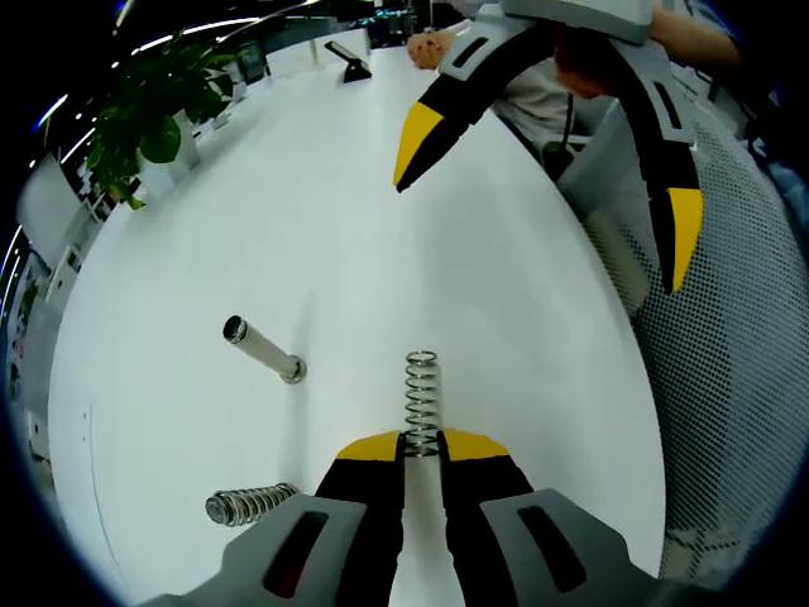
the pin at (263, 350) distance from the spring at (420, 398) = 8 centimetres
depth of the spring = 13 centimetres
